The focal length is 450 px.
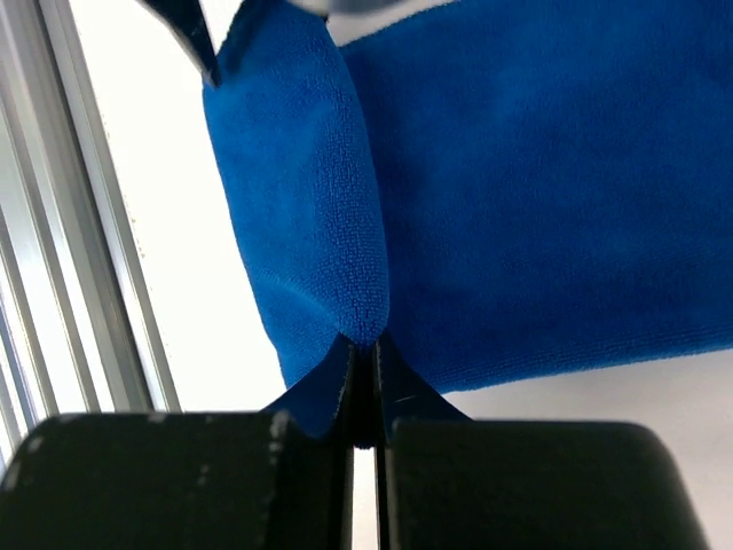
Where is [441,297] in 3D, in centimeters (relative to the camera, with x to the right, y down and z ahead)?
(2.6, 0.7, 16.9)

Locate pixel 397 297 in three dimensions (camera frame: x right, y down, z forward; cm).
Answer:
(1.0, 0.7, 17.2)

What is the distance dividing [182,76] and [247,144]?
0.078 m

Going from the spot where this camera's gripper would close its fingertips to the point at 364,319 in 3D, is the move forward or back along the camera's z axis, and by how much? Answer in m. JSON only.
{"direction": "back", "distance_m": 0.023}

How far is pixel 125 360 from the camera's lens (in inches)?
9.74

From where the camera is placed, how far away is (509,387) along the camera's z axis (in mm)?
184

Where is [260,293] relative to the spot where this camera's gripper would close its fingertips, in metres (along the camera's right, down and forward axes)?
(-0.040, -0.011, 0.015)

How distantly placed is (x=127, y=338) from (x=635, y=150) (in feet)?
0.853

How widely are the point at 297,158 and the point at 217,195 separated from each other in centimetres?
8.0

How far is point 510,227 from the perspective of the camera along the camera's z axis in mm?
164

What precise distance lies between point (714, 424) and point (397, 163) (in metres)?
0.154

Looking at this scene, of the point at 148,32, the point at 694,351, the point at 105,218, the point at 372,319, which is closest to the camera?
the point at 372,319

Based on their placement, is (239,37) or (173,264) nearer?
(239,37)

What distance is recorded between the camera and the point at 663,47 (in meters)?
0.148

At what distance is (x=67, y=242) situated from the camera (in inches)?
9.47

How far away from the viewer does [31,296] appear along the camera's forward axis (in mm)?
249

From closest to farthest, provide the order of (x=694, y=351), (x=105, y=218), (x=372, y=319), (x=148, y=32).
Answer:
(x=372, y=319)
(x=694, y=351)
(x=148, y=32)
(x=105, y=218)

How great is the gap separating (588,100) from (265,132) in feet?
0.375

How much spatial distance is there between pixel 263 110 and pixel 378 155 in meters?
0.047

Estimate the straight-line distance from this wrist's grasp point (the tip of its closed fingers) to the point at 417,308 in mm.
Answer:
29

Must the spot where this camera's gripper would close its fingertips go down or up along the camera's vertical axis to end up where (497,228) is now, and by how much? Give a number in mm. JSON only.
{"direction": "up", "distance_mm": 35}

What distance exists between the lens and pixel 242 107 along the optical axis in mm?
166

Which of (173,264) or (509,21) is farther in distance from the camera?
(173,264)

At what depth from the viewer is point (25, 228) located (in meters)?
0.246

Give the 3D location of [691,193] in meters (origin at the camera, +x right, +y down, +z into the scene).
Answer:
(0.108, -0.029, 0.150)

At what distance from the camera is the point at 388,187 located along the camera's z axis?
0.177 m

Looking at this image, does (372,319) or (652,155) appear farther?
(652,155)
